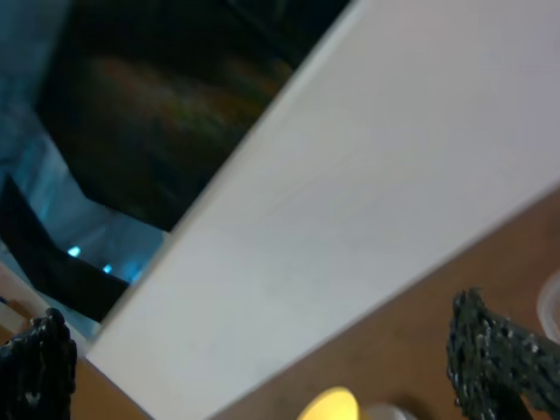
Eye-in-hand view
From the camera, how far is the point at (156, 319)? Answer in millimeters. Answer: 884
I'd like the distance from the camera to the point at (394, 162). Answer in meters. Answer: 0.593
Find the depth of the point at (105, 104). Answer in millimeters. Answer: 836
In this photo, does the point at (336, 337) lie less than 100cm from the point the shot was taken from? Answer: Yes
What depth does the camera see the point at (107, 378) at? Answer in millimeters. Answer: 1019
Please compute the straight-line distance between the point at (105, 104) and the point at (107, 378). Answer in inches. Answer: 29.2
